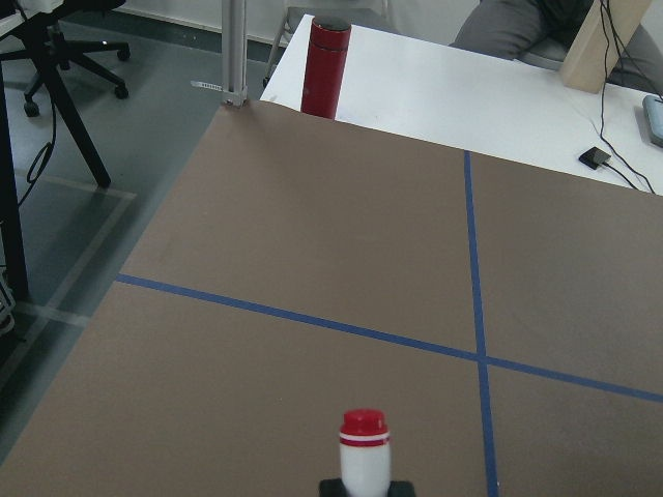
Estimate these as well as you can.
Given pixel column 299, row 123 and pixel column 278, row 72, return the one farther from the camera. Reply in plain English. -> I'd go with pixel column 278, row 72.
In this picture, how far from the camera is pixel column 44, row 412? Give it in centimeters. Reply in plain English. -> I'd say 40.5 cm.
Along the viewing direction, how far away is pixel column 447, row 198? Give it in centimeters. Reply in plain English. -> The depth is 68.9 cm.
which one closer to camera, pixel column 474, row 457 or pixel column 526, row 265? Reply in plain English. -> Pixel column 474, row 457 is closer.
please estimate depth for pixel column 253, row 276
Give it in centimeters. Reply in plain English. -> Depth: 53.9 cm.
